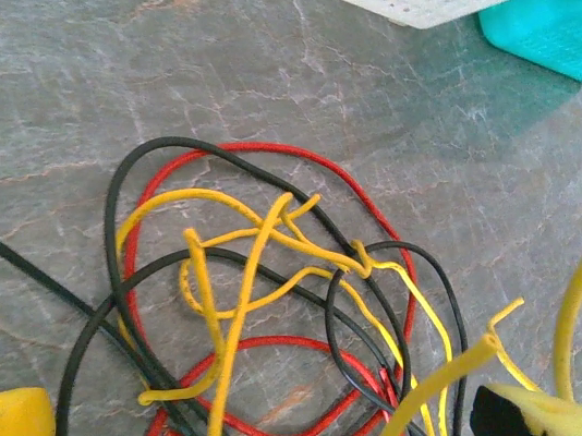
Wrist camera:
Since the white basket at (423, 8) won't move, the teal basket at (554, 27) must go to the left in the image to meet it.
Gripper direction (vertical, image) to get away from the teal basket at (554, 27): down.
